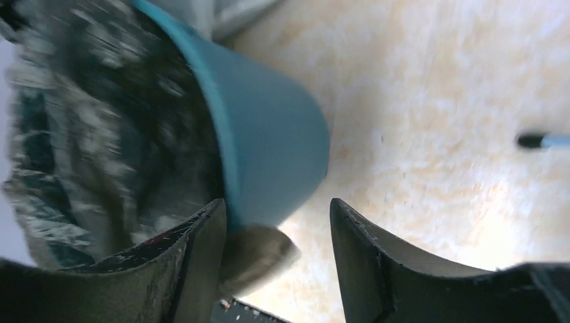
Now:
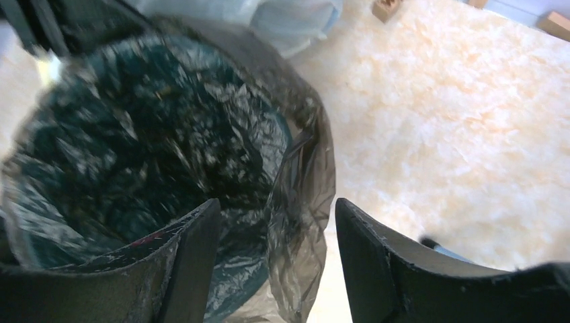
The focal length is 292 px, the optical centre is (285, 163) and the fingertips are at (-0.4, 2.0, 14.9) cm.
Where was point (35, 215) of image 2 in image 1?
[42, 221]
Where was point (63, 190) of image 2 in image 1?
[64, 193]
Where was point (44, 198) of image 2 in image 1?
[44, 203]
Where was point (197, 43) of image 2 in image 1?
out of view
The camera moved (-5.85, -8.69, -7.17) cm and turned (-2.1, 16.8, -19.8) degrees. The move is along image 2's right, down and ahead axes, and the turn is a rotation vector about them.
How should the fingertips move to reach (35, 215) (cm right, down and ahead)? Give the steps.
Match in image 1: (42, 221)
Lens distortion: small
Without the rotation = (42, 221) rotated by (2.1, -16.8, 19.8) degrees = (-162, 93)
Disparity in x = -162 - 35 = -197 px
Pixels from centre = -162 - 285 = -447 px
Depth = (focal length * move right - pixels from centre * move ahead) / disparity = (292 * (-5.85) - (-447) * (-7.17)) / (-197) = (-1708.2 - 3204.99) / (-197) = -4913.19 / (-197) = 24.9 cm
Right of the camera ~ -21.6 cm
Down from the camera ~ 4.5 cm
Offset = (right, down, depth) - fingertips = (-21.6, 4.5, 24.9) - (-0.4, 2.0, 14.9) = (-21.2, 2.5, 10.0) cm
Would closing now pinch that exact spot? no
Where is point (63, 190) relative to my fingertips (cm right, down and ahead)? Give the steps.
Match in image 1: (64, 193)
Lens distortion: small
Without the rotation = (64, 193) rotated by (2.1, -16.8, 19.8) degrees = (-108, 69)
Disparity in x = -108 - 63 = -171 px
Pixels from centre = -108 - 285 = -393 px
Depth = (focal length * move right - pixels from centre * move ahead) / disparity = (292 * (-5.85) - (-393) * (-7.17)) / (-171) = (-1708.2 - 2817.81) / (-171) = -4526.01 / (-171) = 26.5 cm
Right of the camera ~ -20.5 cm
Down from the camera ~ 2.5 cm
Offset = (right, down, depth) - fingertips = (-20.5, 2.5, 26.5) - (-0.4, 2.0, 14.9) = (-20.1, 0.5, 11.6) cm
Would closing now pinch that exact spot? no
